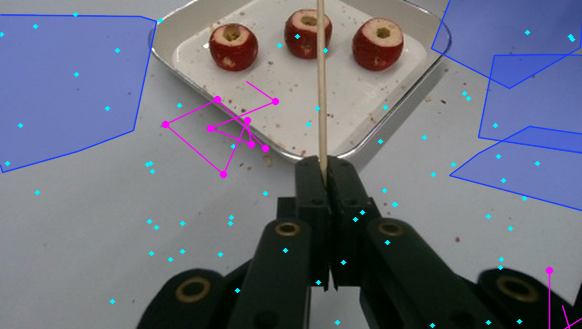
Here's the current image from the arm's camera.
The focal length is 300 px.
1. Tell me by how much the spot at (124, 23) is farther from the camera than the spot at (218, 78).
I'd say 1.1 inches.
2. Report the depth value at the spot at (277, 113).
It's 6.7 inches away.
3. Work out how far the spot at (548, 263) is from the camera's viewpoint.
About 5.3 inches from the camera.
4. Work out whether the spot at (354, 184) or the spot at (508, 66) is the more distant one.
The spot at (508, 66) sits farther back.
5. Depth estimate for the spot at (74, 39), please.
It's about 8.0 inches away.
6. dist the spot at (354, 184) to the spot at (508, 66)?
About 7.6 inches.
